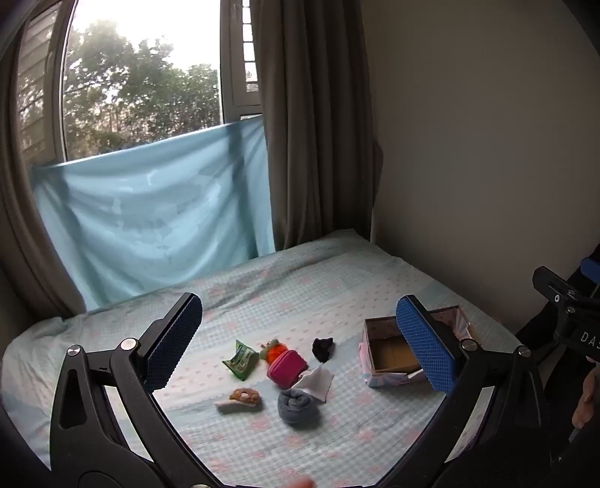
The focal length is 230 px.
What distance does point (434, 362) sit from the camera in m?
0.073

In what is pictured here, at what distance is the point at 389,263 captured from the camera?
0.967m

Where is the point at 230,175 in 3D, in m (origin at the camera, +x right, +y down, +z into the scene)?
(-0.343, -0.271, 1.066)

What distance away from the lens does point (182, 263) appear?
42.90 inches

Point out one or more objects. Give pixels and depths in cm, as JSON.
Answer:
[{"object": "orange plush toy", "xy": [273, 349], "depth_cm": 57.8}, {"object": "pink pouch", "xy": [287, 368], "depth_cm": 52.8}, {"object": "blue cloth", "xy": [150, 218], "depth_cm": 92.8}, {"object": "brown plush", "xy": [242, 400], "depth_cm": 44.6}, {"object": "black sock ball", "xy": [322, 347], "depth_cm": 60.5}, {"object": "green pouch", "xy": [240, 361], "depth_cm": 55.2}]

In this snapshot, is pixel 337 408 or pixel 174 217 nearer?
pixel 337 408

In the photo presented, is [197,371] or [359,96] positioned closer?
[197,371]

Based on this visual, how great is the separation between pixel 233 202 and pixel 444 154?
1002 mm

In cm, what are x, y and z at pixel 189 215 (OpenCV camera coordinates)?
(-53.9, -7.7, 102.8)

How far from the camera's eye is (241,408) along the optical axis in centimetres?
45.2

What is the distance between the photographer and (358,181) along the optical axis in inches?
47.79

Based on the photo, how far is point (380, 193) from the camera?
118.0cm

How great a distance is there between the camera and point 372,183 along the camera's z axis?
116.8 cm

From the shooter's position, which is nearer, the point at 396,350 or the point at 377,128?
the point at 396,350

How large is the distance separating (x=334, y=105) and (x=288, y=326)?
0.988 metres

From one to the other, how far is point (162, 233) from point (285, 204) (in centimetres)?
62.1

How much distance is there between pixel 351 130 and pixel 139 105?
40.81 inches

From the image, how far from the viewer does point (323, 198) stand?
1171mm
